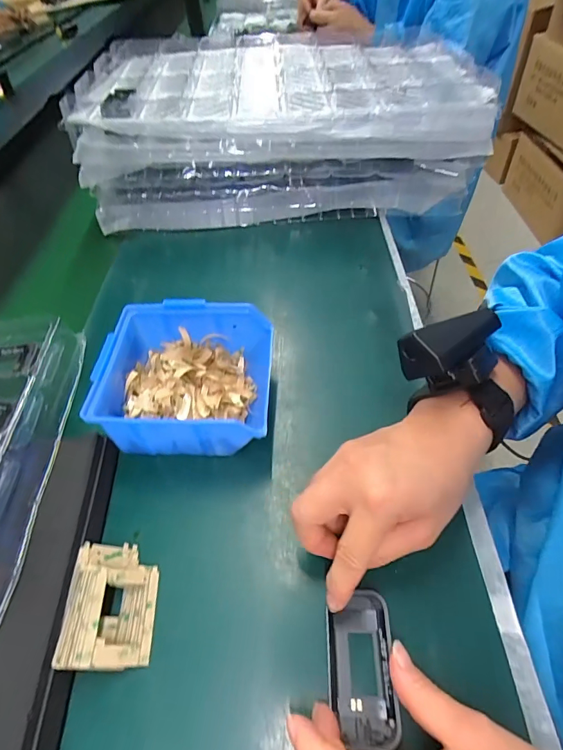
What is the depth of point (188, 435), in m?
0.303
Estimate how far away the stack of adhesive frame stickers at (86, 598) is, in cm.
25.6
